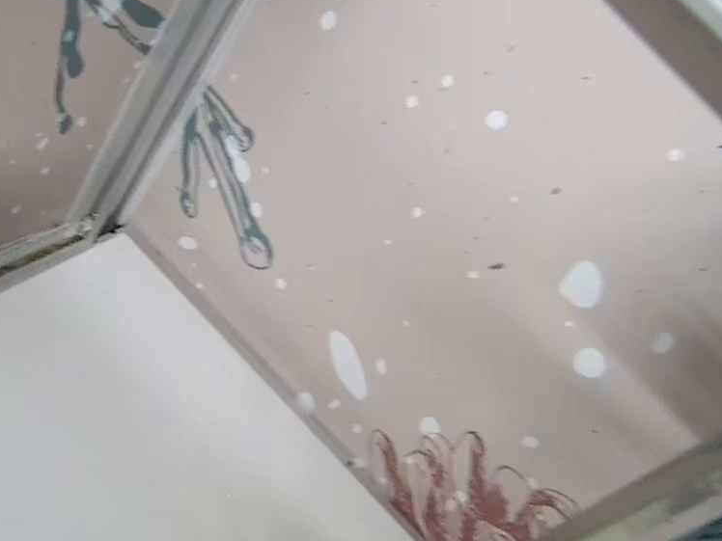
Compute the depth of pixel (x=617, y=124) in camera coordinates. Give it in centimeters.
approx. 50.1 centimeters
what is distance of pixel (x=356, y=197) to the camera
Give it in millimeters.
approx. 567 millimeters
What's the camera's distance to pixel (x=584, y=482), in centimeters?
approx. 58.2 centimeters
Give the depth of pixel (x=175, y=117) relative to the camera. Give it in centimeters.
approx. 57.5 centimeters
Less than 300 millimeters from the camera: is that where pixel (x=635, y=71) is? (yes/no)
no
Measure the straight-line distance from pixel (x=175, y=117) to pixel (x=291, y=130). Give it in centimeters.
approx. 10.8 centimeters
